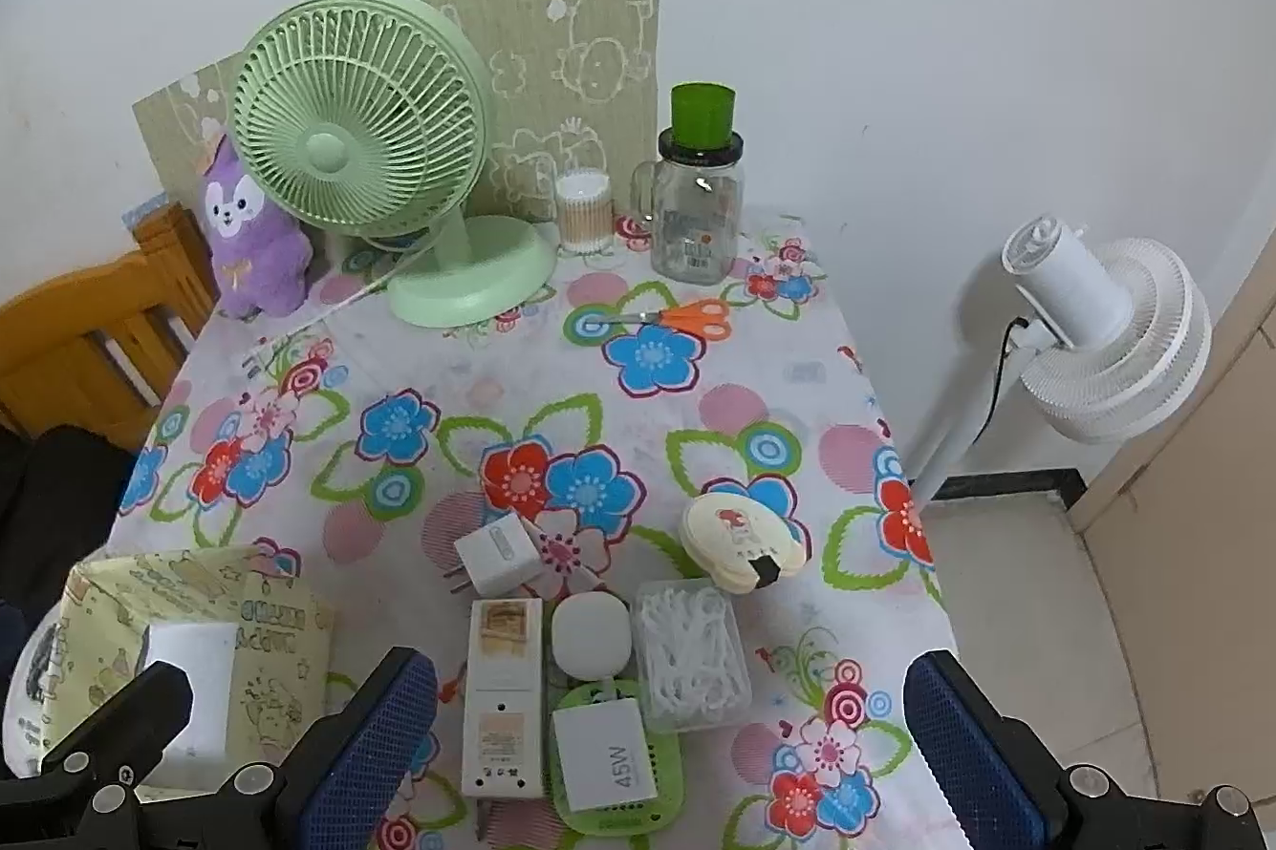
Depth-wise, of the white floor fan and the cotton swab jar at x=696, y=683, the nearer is the cotton swab jar.
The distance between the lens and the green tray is 28.8 cm.
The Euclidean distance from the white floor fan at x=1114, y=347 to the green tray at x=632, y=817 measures 68.4 cm.
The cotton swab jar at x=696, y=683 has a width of 6.0 cm.
